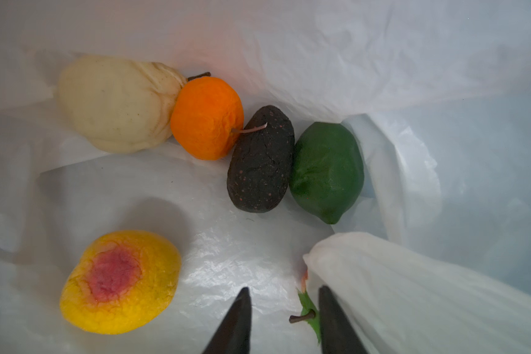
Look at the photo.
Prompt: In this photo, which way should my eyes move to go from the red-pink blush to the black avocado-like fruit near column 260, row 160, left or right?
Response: Right.

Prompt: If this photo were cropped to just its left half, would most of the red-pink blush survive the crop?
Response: Yes.

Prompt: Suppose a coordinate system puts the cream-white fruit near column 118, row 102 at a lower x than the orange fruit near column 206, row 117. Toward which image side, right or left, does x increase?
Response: Right.

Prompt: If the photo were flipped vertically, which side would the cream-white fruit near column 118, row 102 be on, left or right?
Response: Left.

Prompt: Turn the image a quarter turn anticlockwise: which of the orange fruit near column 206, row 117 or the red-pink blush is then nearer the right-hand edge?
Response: The red-pink blush.

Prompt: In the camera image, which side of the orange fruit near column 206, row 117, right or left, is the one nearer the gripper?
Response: Right.

